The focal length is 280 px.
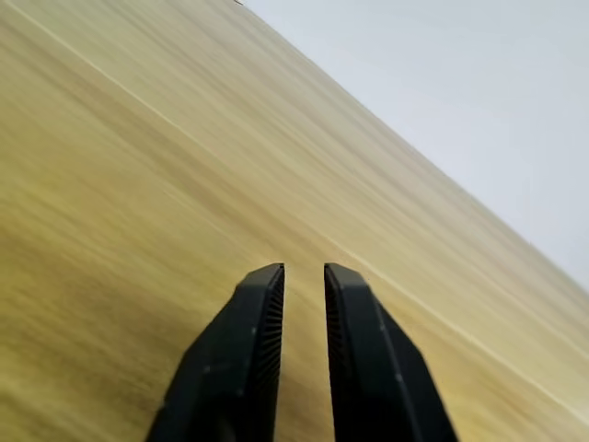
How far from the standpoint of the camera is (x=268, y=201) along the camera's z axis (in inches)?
6.80

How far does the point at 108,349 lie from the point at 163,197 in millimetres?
71

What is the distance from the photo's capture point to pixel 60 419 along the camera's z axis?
0.257 ft

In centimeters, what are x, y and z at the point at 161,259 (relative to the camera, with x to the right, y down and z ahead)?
(-5.5, 0.8, 11.5)

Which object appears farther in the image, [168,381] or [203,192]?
[203,192]

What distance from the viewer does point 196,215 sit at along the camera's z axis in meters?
0.137

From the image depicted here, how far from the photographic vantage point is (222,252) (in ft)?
0.431

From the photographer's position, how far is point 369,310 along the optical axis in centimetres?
6.6

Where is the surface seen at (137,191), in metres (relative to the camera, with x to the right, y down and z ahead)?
(-0.073, -0.022, 0.128)

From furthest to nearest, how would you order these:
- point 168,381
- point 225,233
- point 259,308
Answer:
1. point 225,233
2. point 168,381
3. point 259,308

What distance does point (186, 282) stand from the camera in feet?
0.374

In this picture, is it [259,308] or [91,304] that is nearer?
[259,308]

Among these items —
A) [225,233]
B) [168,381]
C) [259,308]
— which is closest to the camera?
[259,308]

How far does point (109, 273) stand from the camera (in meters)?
0.102

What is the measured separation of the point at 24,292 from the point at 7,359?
0.068 feet

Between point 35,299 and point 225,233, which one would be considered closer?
point 35,299

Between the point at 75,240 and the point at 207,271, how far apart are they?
48mm

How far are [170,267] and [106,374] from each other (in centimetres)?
4.2

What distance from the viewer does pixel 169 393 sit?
50 mm

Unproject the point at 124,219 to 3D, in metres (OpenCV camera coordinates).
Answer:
(-0.072, -0.008, 0.117)

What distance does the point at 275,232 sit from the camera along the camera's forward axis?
159 millimetres

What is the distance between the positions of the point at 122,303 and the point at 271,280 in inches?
2.29
